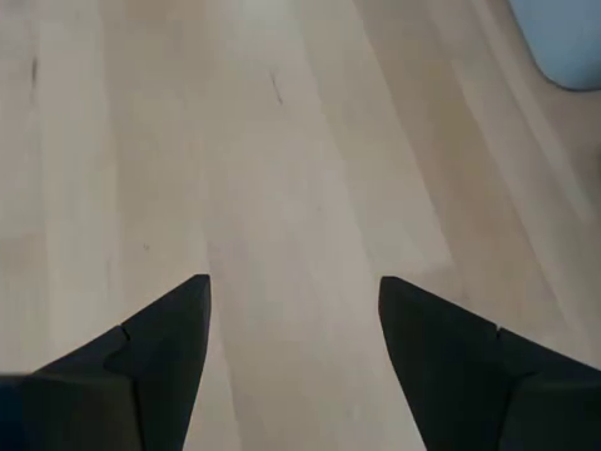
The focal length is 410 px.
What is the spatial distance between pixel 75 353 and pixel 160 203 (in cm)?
19.3

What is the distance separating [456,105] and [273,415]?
224mm

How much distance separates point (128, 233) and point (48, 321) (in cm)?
6.6

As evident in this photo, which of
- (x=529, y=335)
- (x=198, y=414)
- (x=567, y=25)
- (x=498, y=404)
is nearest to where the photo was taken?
(x=498, y=404)

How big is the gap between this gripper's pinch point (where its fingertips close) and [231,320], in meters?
0.13

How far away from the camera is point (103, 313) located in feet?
0.73

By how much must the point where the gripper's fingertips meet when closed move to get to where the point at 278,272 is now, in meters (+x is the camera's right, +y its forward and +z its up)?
(-0.013, 0.126, -0.009)

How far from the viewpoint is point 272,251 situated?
24.0cm

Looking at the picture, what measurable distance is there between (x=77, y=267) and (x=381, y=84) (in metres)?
0.23

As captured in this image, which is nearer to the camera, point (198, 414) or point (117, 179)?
point (198, 414)

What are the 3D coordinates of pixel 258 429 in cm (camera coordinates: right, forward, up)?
(-2.2, 20.9, -10.5)

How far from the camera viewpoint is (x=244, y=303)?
0.751 feet

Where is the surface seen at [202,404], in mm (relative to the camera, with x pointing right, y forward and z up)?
(-52, 211, -94)

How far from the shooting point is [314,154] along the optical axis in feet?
0.86

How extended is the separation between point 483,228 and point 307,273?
10.9 cm

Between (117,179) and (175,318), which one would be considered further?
(117,179)

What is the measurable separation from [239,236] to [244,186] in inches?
1.29

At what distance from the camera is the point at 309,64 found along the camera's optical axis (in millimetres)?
284

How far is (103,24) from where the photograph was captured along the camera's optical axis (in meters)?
0.29

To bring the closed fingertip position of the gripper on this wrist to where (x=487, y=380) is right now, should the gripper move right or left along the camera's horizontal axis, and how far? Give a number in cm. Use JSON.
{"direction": "right", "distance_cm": 3.0}

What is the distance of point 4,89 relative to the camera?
10.40 inches

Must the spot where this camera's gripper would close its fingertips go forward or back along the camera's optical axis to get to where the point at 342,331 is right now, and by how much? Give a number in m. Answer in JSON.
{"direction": "forward", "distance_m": 0.118}

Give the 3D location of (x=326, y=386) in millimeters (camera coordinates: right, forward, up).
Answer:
(13, 218, -85)

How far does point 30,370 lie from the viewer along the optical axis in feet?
0.69

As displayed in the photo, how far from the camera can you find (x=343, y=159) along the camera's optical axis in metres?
0.26

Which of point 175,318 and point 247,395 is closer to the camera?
point 175,318

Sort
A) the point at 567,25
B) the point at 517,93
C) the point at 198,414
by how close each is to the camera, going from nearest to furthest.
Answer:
the point at 198,414 → the point at 567,25 → the point at 517,93
